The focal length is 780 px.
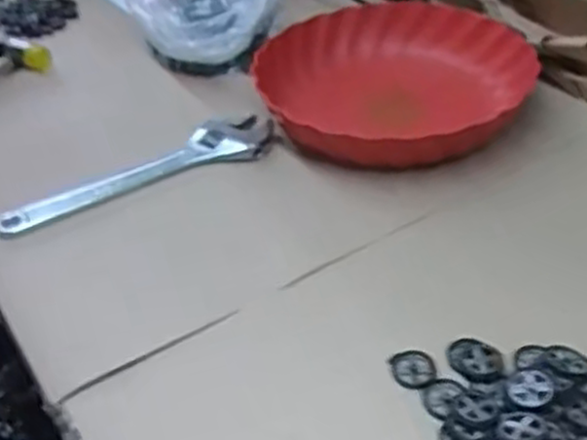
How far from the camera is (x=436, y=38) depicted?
77.7 cm

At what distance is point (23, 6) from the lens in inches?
37.20

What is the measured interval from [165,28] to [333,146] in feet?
0.708

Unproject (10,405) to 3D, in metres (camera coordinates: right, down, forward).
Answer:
(-0.254, 0.166, 0.701)

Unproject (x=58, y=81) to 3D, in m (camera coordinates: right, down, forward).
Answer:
(-0.240, -0.142, 0.801)

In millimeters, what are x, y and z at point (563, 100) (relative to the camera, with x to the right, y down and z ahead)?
(235, -104, 681)

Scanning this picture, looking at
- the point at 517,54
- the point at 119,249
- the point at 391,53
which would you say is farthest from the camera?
the point at 391,53

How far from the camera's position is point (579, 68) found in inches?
27.07

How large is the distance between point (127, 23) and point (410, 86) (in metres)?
0.339

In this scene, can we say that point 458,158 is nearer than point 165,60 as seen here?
Yes

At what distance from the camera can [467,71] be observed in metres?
0.759

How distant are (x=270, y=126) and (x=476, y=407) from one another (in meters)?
0.331

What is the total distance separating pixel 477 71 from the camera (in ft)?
2.470

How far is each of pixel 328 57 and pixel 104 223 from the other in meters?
0.286

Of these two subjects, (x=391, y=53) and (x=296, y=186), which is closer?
(x=296, y=186)

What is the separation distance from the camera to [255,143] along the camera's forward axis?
67.2cm

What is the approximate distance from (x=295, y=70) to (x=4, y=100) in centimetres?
28.9

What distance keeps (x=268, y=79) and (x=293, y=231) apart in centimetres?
14.9

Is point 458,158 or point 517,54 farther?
point 517,54

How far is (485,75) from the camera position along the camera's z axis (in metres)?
0.741

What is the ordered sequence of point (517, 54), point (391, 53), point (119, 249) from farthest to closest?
point (391, 53)
point (517, 54)
point (119, 249)

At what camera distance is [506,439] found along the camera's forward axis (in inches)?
16.88

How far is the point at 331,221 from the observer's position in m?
0.664
